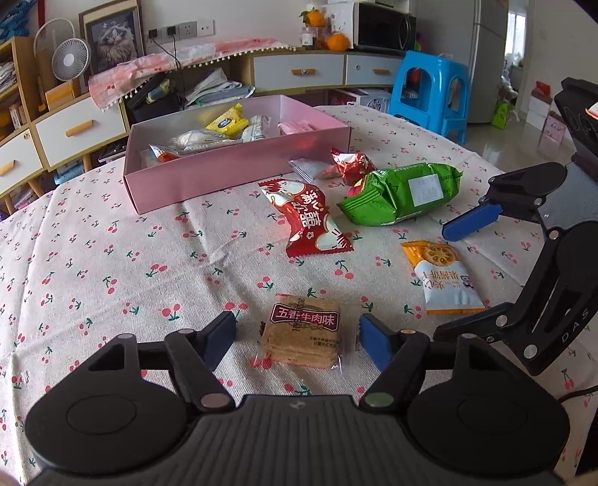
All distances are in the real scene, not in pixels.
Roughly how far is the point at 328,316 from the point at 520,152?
209.0 centimetres

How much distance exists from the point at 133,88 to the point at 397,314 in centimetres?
107.6

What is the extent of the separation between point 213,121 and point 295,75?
89.1 centimetres

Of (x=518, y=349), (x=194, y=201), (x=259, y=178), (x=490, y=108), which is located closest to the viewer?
(x=518, y=349)

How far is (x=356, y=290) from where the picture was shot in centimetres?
18.1

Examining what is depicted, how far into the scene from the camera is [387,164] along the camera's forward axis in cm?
31.3

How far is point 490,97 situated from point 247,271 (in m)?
2.255

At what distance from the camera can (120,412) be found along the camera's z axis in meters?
0.047

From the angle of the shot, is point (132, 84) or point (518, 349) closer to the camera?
point (518, 349)

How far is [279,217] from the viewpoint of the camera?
238 millimetres

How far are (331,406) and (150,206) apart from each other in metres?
0.249

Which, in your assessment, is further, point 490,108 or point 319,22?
point 490,108

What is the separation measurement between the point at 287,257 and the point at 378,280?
2.62 inches

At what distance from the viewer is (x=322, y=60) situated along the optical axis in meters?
1.035

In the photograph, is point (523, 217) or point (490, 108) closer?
point (523, 217)

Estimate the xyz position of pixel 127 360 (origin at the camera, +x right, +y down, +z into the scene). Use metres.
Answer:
(-0.053, 0.033, 0.071)

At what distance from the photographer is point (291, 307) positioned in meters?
0.148

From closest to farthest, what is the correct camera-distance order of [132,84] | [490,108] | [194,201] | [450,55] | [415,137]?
[194,201] < [415,137] < [132,84] < [450,55] < [490,108]

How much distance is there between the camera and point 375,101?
1276 millimetres

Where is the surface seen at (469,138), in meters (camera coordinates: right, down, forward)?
(1.088, -0.728, 1.389)

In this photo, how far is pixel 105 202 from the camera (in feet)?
0.859

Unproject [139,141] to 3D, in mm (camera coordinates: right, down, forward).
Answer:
(-230, -164, 337)

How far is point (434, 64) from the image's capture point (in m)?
0.937
